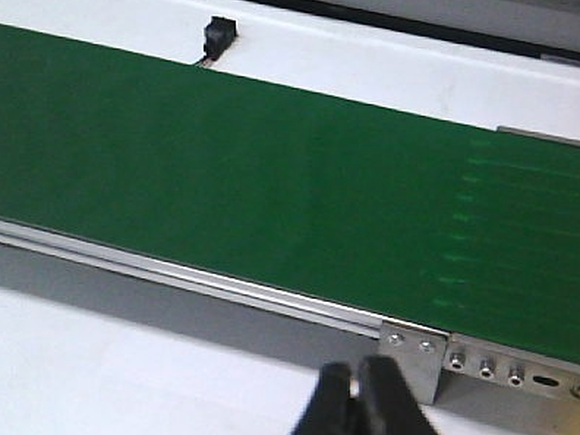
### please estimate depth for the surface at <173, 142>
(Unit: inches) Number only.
16.9

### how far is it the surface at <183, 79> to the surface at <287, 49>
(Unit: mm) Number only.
157

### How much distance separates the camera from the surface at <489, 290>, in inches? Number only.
13.9

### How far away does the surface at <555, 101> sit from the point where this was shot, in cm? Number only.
54.5

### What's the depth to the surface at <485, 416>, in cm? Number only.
38.4

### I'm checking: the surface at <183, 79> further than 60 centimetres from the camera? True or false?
False.

